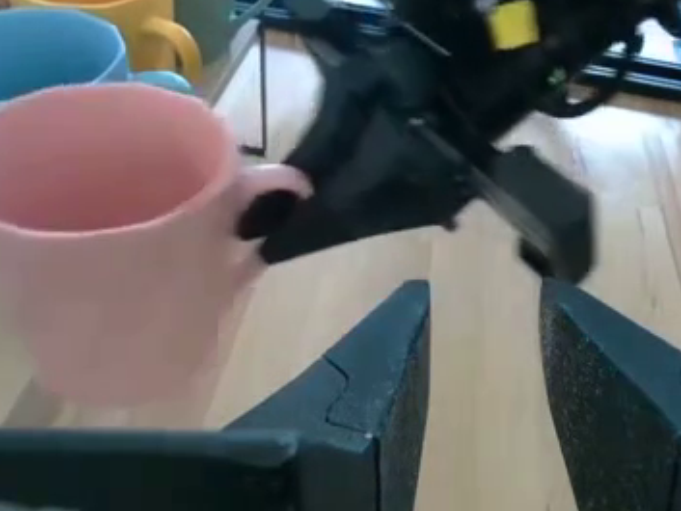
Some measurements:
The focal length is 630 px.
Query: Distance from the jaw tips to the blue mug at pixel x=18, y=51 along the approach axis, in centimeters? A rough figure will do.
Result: 23 cm
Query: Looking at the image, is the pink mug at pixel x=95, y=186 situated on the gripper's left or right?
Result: Left
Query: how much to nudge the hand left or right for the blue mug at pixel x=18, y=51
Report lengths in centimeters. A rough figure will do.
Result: Left 22 cm
